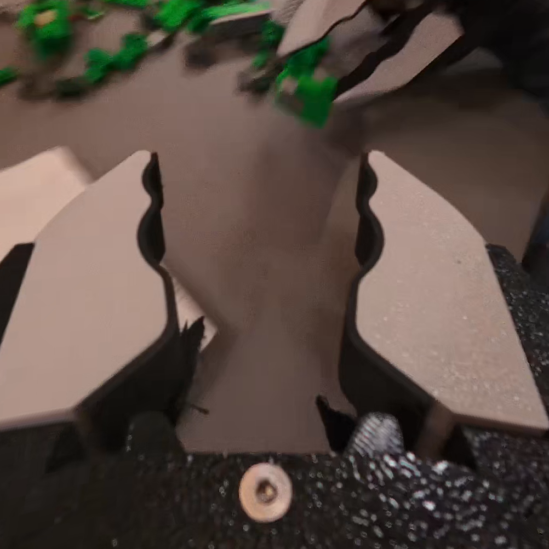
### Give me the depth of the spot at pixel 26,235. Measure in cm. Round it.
approximately 22 cm

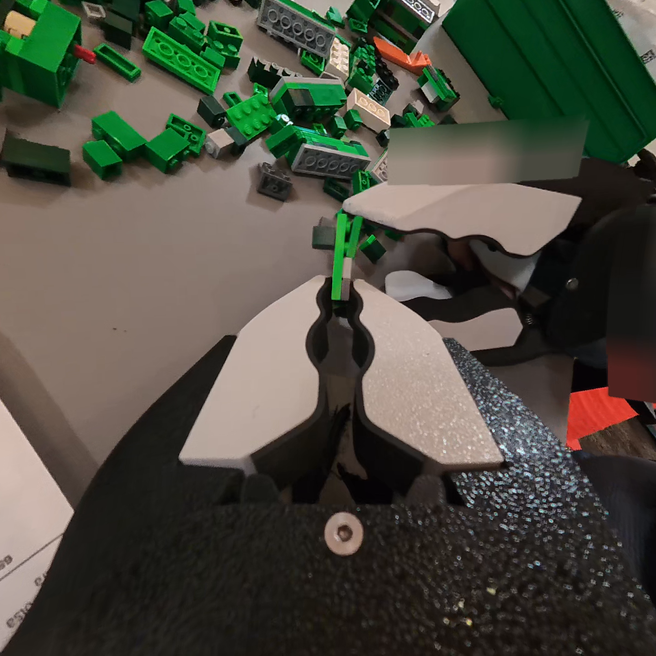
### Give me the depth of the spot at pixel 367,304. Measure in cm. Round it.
approximately 11 cm

